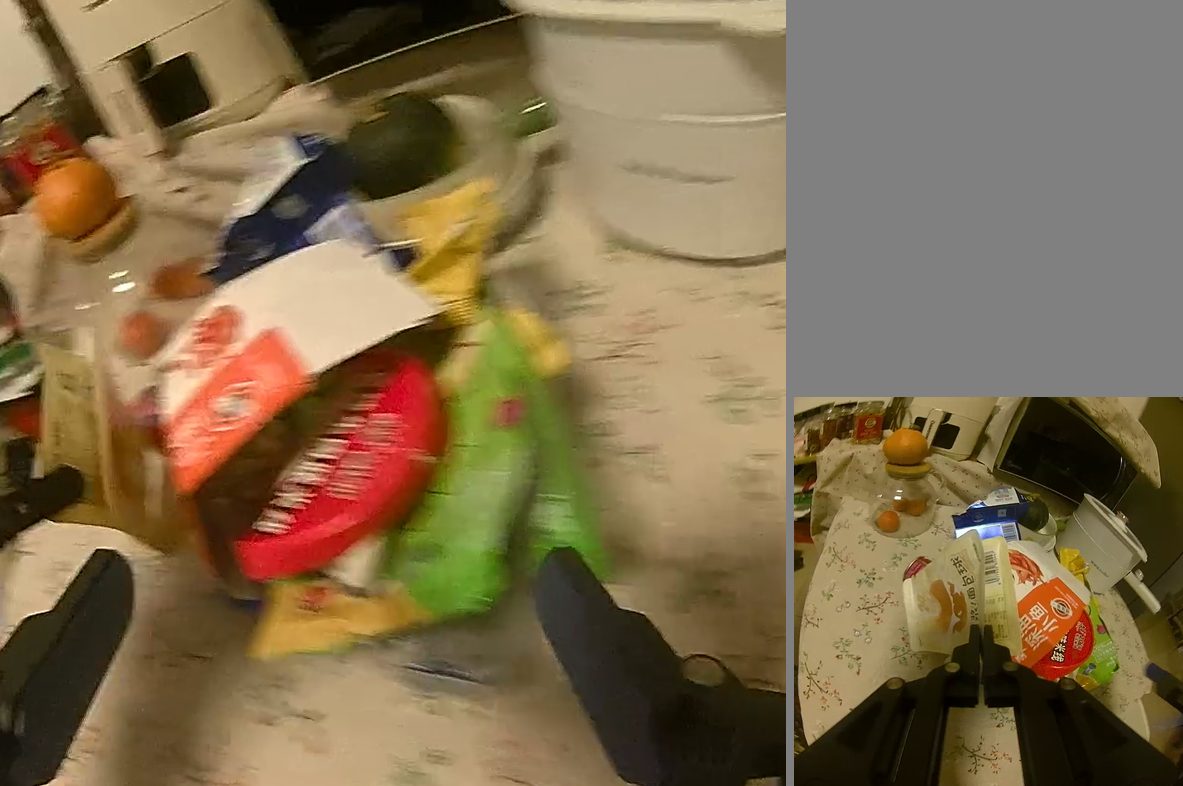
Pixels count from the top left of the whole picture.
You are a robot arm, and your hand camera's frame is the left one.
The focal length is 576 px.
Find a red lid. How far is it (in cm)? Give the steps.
Position in the image: (343, 472)
Edges: (259, 582), (441, 394)
Size in pixels = sqrt((441 - 259)**2 + (582 - 394)**2) = 262 px
Real size ~ 11.3 cm
Distance from the camera = focal length * real size / size in pixels = 576 * 11.3 / 262 = 24.8 cm
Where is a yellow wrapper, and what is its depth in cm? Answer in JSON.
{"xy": [325, 622], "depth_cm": 22.3}
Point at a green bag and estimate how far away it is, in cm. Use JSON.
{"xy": [483, 492], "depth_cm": 20.7}
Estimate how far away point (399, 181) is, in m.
0.393
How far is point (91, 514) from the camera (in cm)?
27.2
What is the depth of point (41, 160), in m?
0.650
